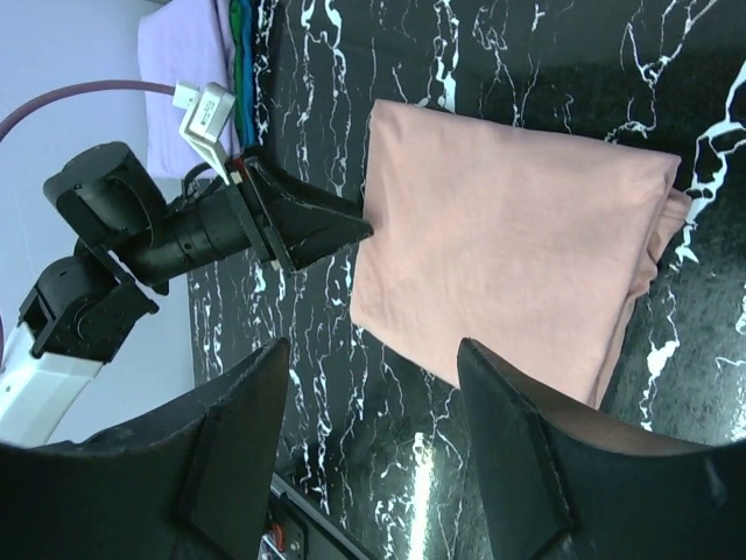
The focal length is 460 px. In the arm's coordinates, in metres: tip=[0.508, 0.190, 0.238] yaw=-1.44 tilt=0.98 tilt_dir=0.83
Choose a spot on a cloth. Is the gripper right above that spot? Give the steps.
Cloth: pixel (519, 242)
Where the gripper would land: (590, 272)
Error right in the image ≈ -0.048 m
Error up in the image ≈ 0.017 m
Image right, in the arm's axes = (cos(yaw), sin(yaw)) = (cos(-1.44), sin(-1.44)) = (0.130, -0.991)
Image up, in the arm's axes = (-sin(yaw), cos(yaw)) = (0.991, 0.130)
Move = error right · image right + error up · image up = -0.048 · (0.130, -0.991) + 0.017 · (0.991, 0.130) = (0.011, 0.050) m
Goal = tip + move = (0.508, 0.190) + (0.011, 0.050) = (0.519, 0.240) m
Distance to move = √(0.011² + 0.050²) = 0.051 m
Lined up (within 0.02 m)? 0.051 ≥ 0.02, so no
